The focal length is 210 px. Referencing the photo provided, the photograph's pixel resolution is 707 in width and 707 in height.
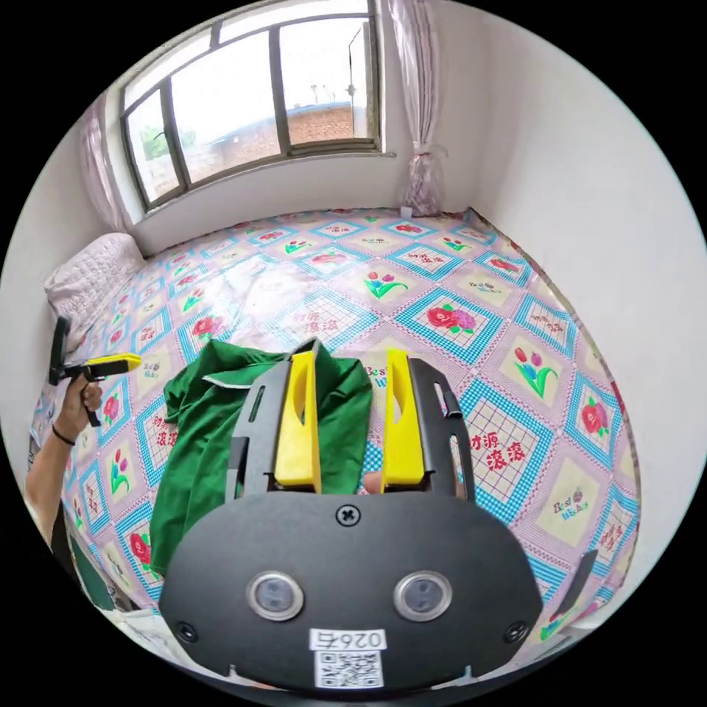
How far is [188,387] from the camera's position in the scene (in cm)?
49.3

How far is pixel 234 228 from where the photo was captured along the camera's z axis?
52.20 inches

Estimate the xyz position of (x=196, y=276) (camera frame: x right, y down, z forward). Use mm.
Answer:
(-906, -482, 935)

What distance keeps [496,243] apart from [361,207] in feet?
3.228

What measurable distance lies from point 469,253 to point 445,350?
2.353 feet

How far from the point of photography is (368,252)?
0.913 meters

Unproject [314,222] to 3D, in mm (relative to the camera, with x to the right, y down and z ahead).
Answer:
(-270, -928, 1207)

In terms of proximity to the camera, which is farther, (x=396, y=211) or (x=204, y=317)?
(x=396, y=211)

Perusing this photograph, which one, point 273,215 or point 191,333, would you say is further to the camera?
point 273,215

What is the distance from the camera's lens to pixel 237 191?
1.092 metres

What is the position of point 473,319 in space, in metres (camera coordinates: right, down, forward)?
(0.398, -0.140, 0.635)

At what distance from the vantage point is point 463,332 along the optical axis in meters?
0.606

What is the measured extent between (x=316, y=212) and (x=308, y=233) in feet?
1.407

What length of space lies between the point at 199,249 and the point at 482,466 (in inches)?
77.94

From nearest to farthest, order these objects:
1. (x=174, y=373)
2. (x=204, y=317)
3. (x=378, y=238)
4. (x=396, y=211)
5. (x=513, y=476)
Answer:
(x=513, y=476), (x=174, y=373), (x=204, y=317), (x=378, y=238), (x=396, y=211)

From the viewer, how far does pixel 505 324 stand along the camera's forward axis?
618 millimetres

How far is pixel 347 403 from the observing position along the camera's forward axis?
1.524 ft

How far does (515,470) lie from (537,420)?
158 mm

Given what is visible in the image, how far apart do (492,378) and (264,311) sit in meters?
0.774

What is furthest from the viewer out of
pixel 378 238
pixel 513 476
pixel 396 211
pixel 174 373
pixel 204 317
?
pixel 396 211

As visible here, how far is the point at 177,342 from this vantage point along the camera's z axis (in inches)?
25.95

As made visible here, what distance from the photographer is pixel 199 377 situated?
50.5cm
